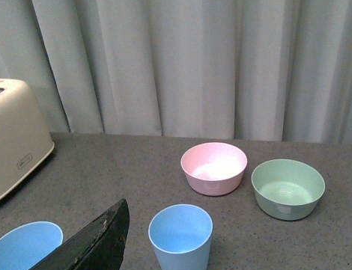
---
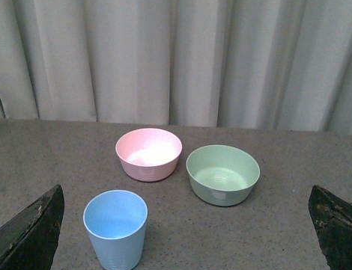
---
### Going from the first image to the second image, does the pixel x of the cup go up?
No

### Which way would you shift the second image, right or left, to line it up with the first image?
Right

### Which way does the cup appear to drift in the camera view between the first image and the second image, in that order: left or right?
Left

